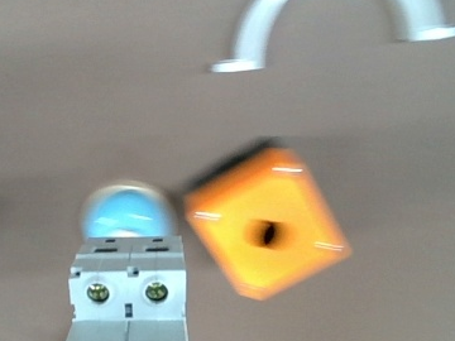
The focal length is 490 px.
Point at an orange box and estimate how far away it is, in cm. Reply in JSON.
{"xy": [258, 214], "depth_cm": 31.3}
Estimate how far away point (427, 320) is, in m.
0.426
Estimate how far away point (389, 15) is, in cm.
32.3
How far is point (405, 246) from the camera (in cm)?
39.6
